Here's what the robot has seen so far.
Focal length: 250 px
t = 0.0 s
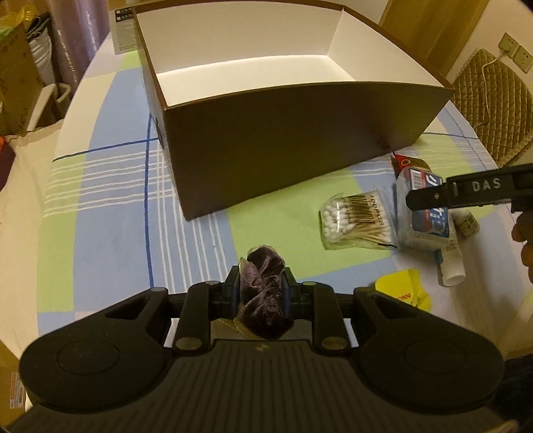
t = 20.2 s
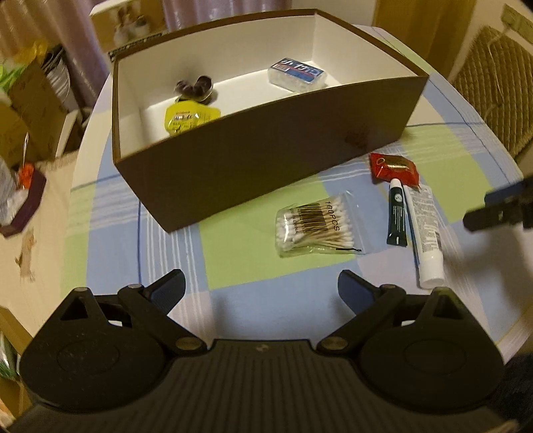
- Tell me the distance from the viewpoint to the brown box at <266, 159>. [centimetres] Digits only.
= 22.5
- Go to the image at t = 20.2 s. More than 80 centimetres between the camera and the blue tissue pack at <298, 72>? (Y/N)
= N.
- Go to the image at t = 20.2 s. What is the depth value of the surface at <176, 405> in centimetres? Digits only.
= 3.7
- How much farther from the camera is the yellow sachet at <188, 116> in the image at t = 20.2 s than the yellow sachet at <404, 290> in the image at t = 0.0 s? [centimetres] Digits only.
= 13.5
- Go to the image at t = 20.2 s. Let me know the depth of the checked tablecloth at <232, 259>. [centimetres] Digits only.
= 23.7
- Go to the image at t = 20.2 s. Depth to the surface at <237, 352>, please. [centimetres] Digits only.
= 5.6
